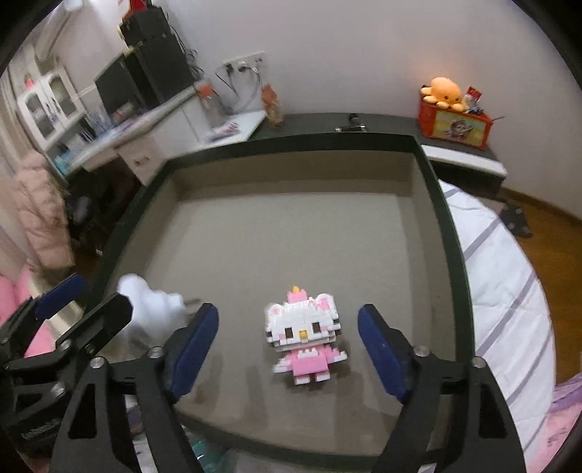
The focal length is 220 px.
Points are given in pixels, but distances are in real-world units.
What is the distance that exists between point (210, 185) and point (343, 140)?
0.520 feet

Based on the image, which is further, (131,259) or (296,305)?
(131,259)

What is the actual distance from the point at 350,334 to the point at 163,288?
17.0cm

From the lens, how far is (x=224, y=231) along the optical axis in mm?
214

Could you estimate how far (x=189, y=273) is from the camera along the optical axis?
0.194 m

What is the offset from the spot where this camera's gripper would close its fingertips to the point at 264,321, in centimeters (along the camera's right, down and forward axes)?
(-1.7, 1.5, 2.7)

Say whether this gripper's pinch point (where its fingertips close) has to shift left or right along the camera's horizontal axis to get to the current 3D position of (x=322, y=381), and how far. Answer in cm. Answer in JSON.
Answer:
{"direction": "right", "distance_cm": 2.2}

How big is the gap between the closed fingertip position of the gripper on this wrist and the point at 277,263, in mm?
58

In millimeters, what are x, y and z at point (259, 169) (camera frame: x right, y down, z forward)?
(-29, -84, 222)

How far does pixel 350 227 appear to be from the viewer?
18.5cm

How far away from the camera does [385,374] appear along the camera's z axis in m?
0.073

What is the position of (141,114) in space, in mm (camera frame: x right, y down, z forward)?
(-786, -731, 858)

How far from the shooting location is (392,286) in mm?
149

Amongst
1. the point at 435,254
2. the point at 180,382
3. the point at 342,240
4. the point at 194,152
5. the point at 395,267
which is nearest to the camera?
the point at 180,382

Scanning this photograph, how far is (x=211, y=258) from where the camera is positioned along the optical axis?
0.199m

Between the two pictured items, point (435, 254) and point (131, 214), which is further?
point (131, 214)

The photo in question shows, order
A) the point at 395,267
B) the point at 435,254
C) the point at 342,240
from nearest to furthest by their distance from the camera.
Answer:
the point at 435,254 → the point at 395,267 → the point at 342,240

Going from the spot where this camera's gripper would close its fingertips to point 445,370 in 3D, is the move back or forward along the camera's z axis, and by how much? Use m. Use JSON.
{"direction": "back", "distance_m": 0.070}

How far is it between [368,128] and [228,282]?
0.943 m

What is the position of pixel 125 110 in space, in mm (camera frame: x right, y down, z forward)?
(-1209, -1045, 1104)

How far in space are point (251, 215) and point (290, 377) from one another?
150 mm

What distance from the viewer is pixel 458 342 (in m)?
0.079

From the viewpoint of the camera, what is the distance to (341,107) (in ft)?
3.096

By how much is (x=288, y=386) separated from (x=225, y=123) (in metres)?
1.244

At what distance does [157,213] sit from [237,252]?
0.397ft

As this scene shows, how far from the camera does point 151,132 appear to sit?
72.8 centimetres

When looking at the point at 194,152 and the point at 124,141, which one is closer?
the point at 194,152
